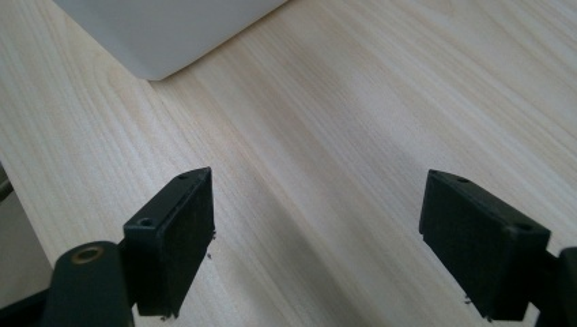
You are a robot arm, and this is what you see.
Looking through the camera, pixel (x=350, y=138) is about 0.146 m away.
The camera sees pixel (x=362, y=157) at a depth of 0.143 m.
Of pixel (x=459, y=281) and pixel (x=279, y=239), the shallower in depth is pixel (x=459, y=281).
